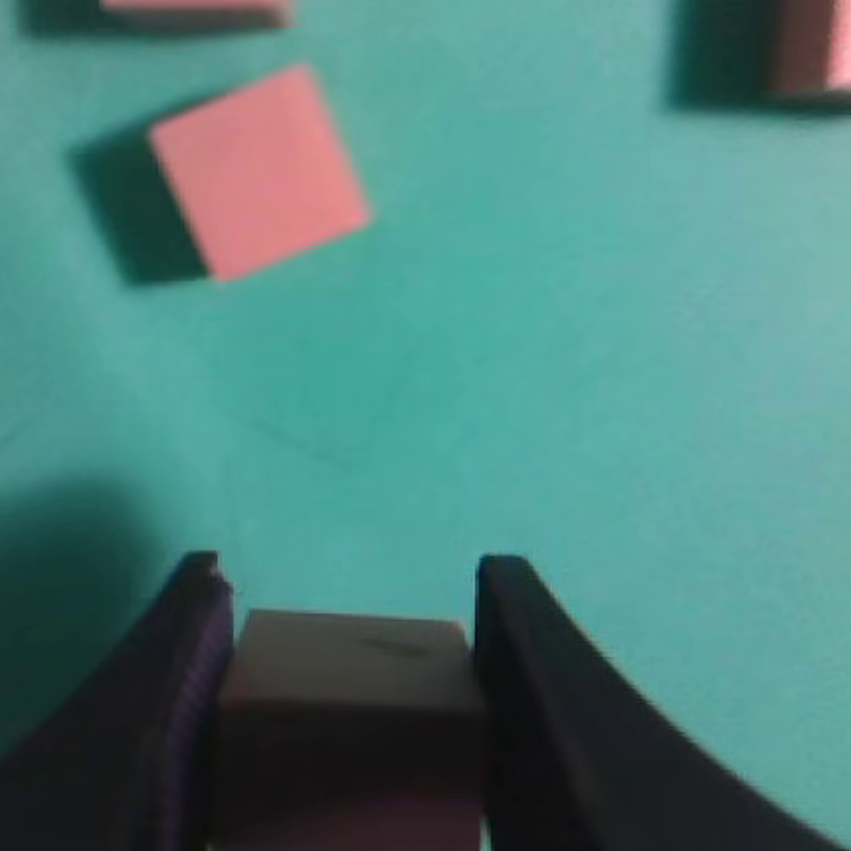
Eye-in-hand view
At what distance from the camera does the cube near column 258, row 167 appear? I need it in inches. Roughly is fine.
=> 7 in
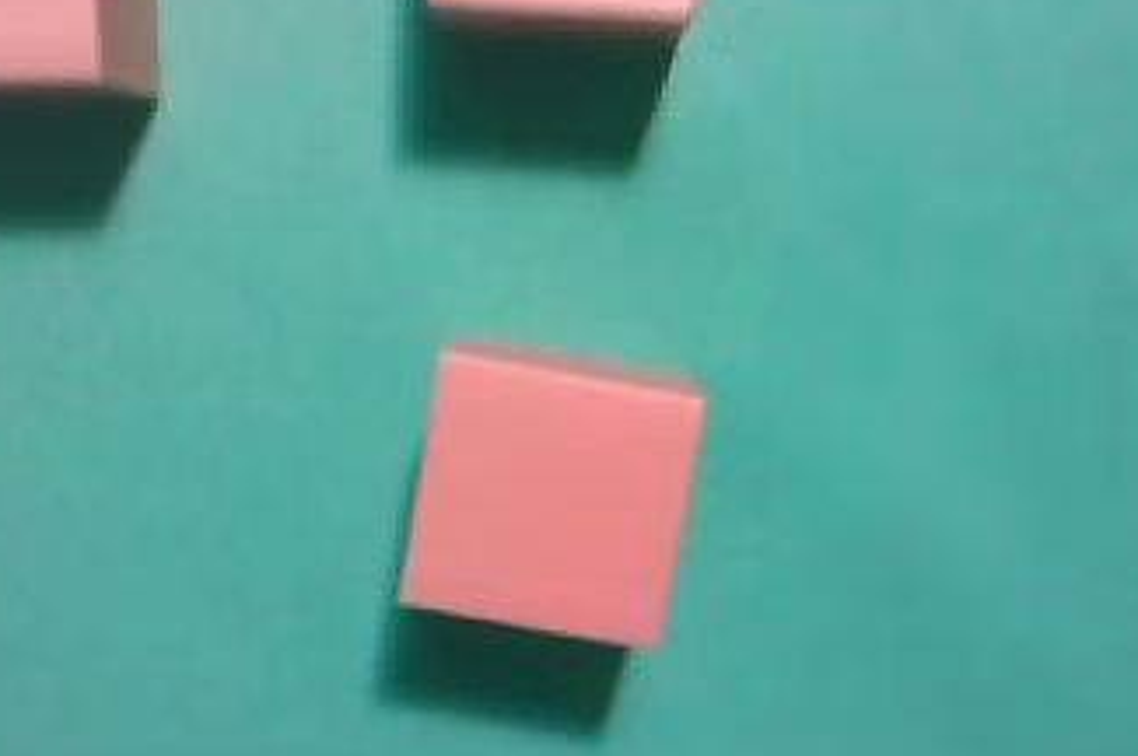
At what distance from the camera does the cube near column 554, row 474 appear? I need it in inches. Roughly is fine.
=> 8 in
